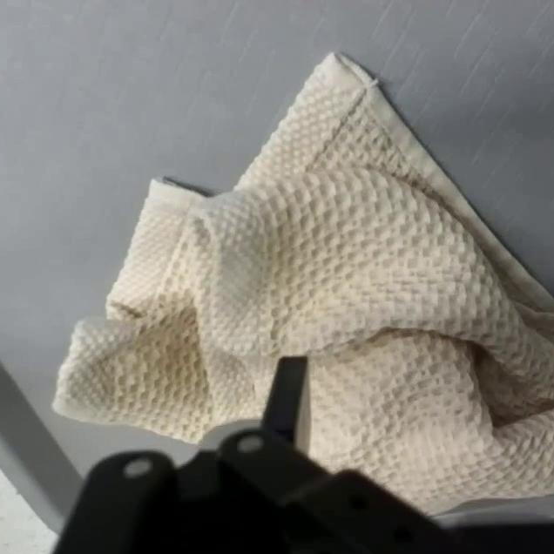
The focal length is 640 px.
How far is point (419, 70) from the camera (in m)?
0.204
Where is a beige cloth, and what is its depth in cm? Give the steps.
Position in the image: (338, 264)
Endpoints: (159, 182), (450, 507)
Span in the image = √((450 - 159)² + (507 - 182)²) = 436 px
Actual span ≈ 15.1 cm
Depth = focal length · actual span / span in the image = 640 · 15.1 / 436 = 22.2 cm
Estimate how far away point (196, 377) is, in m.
0.237
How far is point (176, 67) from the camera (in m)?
0.207
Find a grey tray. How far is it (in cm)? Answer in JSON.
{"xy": [12, 110], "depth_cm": 21.6}
